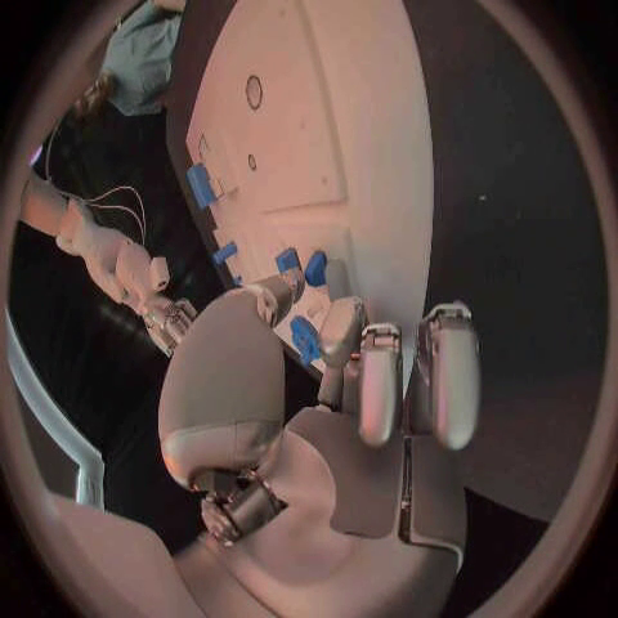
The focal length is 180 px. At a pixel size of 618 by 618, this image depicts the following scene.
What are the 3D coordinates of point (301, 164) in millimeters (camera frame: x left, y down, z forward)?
(6, -78, 102)

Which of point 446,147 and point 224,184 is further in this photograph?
point 224,184

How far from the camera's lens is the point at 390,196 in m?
0.083

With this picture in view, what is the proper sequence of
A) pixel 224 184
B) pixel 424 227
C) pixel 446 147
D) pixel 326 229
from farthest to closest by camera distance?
pixel 224 184, pixel 326 229, pixel 424 227, pixel 446 147

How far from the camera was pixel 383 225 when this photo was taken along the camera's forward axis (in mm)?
95

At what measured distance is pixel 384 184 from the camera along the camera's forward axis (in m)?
0.081

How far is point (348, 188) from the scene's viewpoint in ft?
0.318

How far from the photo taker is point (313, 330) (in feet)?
0.734

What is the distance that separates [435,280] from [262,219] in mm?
172

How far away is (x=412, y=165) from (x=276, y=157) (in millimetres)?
96

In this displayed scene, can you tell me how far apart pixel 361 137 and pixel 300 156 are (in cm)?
4.2

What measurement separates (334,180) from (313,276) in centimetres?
5.6

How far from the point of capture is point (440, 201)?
6.6 cm

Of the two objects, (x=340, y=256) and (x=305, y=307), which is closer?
(x=340, y=256)

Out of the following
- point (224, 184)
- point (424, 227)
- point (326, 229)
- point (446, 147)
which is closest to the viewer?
point (446, 147)

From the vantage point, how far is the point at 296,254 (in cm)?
15.7

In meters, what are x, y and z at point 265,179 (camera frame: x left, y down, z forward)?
(0.039, -0.091, 0.134)

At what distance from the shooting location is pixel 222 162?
16.0 centimetres

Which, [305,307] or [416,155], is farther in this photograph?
[305,307]

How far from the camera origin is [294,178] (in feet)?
0.371

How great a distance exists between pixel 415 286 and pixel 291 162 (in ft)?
0.351

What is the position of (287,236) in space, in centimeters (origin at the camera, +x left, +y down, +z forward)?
(2.2, -5.6, 16.0)
